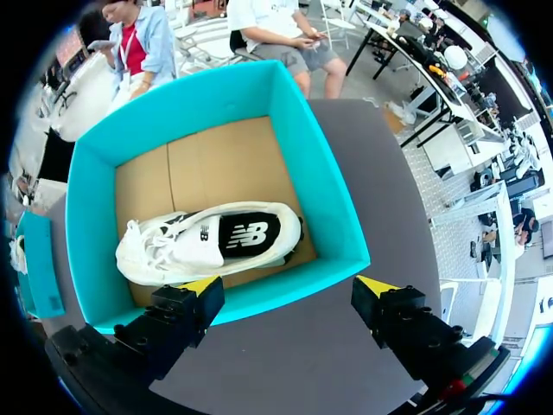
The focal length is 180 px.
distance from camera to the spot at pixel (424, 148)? 151.2 centimeters
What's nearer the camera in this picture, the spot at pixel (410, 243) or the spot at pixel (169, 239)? the spot at pixel (169, 239)
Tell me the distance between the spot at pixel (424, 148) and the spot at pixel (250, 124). 205.4 centimeters
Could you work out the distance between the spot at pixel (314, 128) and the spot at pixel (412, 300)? 18.2 centimeters
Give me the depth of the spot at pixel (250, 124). 31.5 centimeters
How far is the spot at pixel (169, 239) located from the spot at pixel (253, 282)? 13.9 centimeters
